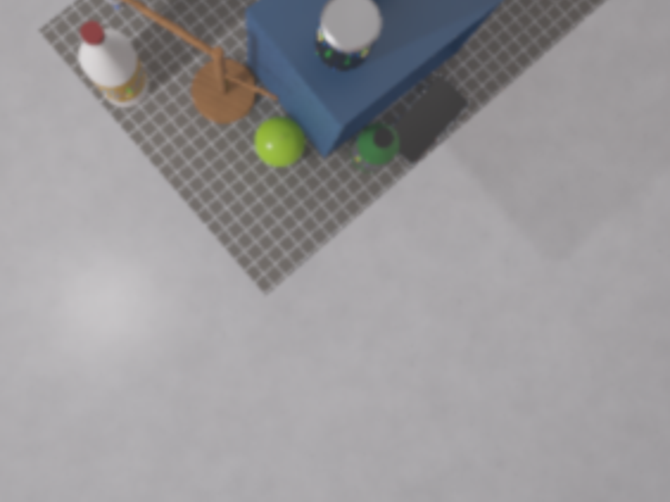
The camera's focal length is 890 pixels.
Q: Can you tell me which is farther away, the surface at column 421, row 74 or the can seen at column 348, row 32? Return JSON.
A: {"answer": "surface at column 421, row 74"}
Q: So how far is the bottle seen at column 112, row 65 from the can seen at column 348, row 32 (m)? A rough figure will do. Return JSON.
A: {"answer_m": 0.4}
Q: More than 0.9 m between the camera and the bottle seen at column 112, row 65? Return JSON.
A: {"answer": true}
